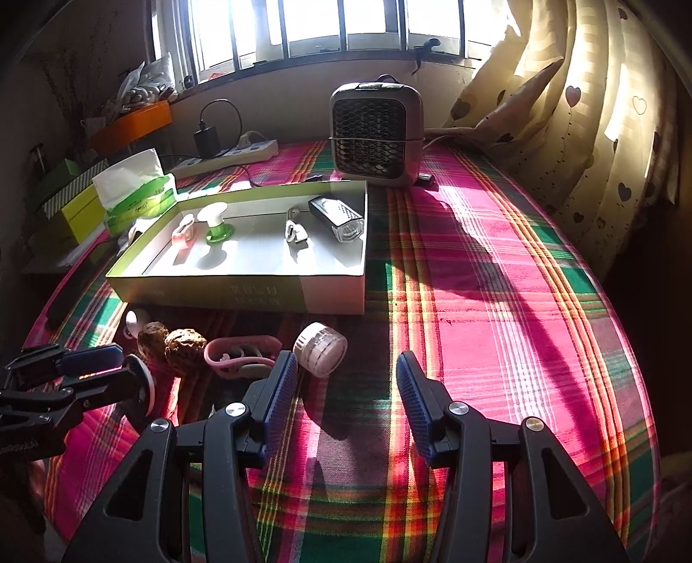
Find the real distance, not the image one, between the power strip @ x=234, y=152 and the small white jar @ x=320, y=349. approximately 19.9 in
Hey, how wide's the small white jar @ x=320, y=349? approximately 1.1 in
How far away from the viewer does the small white jar @ x=320, y=349 sit? approximately 5.3 in
depth check: the grey fan heater @ x=375, y=134 vs the power strip @ x=234, y=152, which is farther the power strip
